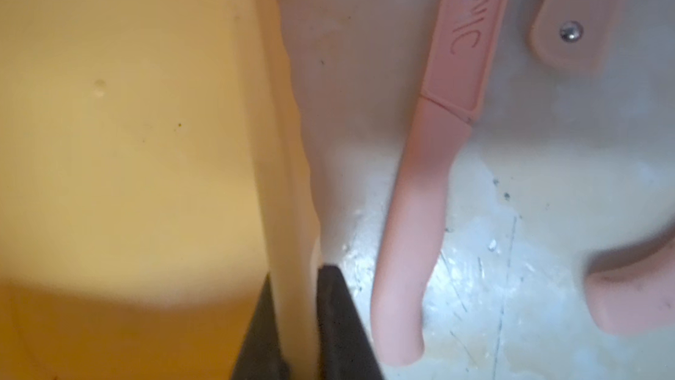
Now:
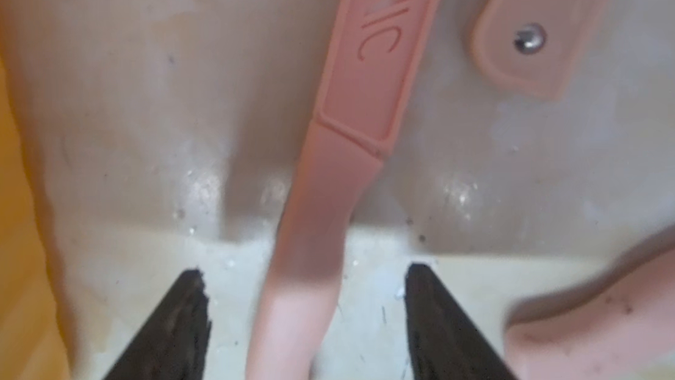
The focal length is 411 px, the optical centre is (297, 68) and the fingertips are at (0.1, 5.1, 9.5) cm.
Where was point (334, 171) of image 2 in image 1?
[437, 133]
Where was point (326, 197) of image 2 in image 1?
[430, 151]
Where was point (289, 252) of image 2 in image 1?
[405, 198]
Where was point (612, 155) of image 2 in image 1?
[653, 123]
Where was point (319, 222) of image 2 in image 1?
[427, 173]
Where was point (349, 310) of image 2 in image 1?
[451, 262]
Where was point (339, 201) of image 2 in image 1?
[440, 155]
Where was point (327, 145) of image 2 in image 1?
[431, 114]
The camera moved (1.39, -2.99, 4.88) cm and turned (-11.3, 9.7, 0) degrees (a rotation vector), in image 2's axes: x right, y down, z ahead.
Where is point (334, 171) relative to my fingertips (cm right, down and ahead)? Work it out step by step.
Match in image 1: (437, 133)
Lens distortion: small
With the camera's turn undone = (437, 133) rotated by (11.3, -9.7, 0) degrees = (362, 50)
Disparity in y = 50 − 171 = -121 px
Pixels from centre = 50 − 68 = -18 px
Depth = (focal length × move down − pixels from centre × move ahead) / disparity = (411 × (-2.99) − (-18) × 4.88) / (-121) = (-1228.89 − (-87.84)) / (-121) = -1141.05 / (-121) = 9.4 cm
Right of the camera ≈ 0.9 cm
Down from the camera ≈ 2.2 cm
From the fingertips = (right, down, depth) − fingertips = (0.9, 2.2, 9.4) − (0.1, 5.1, 9.5) = (0.8, -2.9, -0.1) cm
Would the fingertips close on that exact spot? no
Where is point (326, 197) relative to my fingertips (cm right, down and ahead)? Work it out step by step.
Match in image 1: (430, 151)
Lens distortion: small
With the camera's turn undone = (430, 151) rotated by (11.3, -9.7, 0) degrees = (354, 67)
Disparity in y = 67 − 197 = -130 px
Pixels from centre = 67 − 68 = -1 px
Depth = (focal length × move down − pixels from centre × move ahead) / disparity = (411 × (-2.99) − (-1) × 4.88) / (-130) = (-1228.89 − (-4.88)) / (-130) = -1224.01 / (-130) = 9.4 cm
Right of the camera ≈ 0.7 cm
Down from the camera ≈ 2.7 cm
From the fingertips = (right, down, depth) − fingertips = (0.7, 2.7, 9.4) − (0.1, 5.1, 9.5) = (0.6, -2.4, -0.1) cm
Would the fingertips close on that exact spot? no
